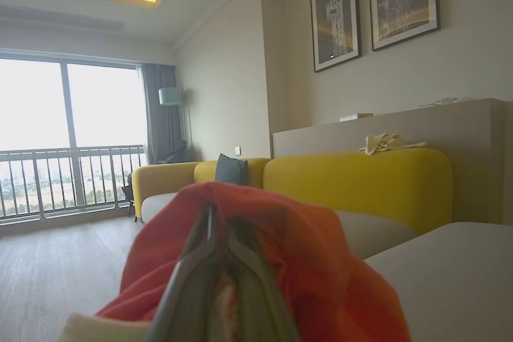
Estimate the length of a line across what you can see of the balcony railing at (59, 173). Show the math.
True span ≈ 72.1 cm
Edge pixels: (58, 148), (61, 212)
Span in the image = √((61 − 58)² + (212 − 148)²) = 64 px
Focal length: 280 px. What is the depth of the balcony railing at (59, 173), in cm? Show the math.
Distance = focal length × true span / span in the image = 280 × 72.1 / 64 = 315.4 cm
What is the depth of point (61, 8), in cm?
263.4
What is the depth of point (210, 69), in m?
3.04
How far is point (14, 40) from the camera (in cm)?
273.7
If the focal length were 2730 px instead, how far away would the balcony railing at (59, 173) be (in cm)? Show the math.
Distance = focal length × true span / span in the image = 2730 × 72.1 / 64 = 3075.5 cm
